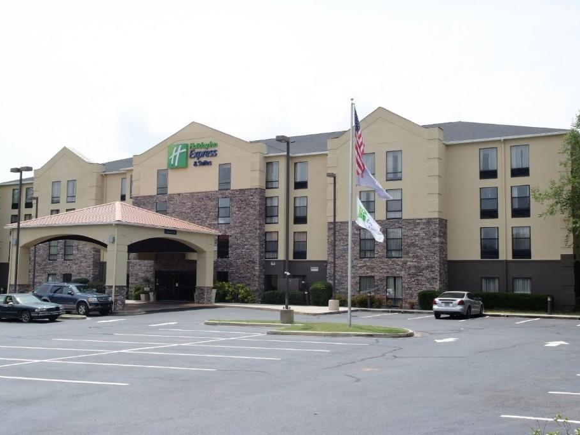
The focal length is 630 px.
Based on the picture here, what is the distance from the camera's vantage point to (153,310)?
1442 inches

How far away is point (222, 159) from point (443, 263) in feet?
58.6

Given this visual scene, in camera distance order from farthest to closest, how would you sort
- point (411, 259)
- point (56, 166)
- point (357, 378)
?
1. point (56, 166)
2. point (411, 259)
3. point (357, 378)

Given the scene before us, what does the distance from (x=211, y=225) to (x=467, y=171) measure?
62.0ft

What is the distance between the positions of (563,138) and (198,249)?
24.0 m

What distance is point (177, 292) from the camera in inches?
1894

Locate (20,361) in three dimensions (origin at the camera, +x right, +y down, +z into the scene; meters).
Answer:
(-6.80, 3.64, 15.89)

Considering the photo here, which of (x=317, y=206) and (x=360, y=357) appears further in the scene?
(x=317, y=206)

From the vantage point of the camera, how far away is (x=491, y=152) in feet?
135

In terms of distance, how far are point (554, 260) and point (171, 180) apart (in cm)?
2817

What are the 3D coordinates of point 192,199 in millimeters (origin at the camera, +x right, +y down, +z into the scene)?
(-7479, -1369, 48615)

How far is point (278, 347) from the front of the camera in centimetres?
1915

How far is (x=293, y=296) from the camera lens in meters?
44.2

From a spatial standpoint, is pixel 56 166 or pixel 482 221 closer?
pixel 482 221

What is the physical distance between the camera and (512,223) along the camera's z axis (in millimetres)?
40272

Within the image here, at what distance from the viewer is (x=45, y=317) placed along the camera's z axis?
29.6 meters

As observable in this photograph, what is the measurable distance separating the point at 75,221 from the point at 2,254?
29442 millimetres

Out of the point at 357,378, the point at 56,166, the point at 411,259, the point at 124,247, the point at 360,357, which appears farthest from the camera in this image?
the point at 56,166

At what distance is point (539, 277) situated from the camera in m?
39.0

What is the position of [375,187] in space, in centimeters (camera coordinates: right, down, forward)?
(335, -118, 2497)

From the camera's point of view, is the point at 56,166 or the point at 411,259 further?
the point at 56,166

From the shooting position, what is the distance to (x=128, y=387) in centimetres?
1221

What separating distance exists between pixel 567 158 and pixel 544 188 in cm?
227
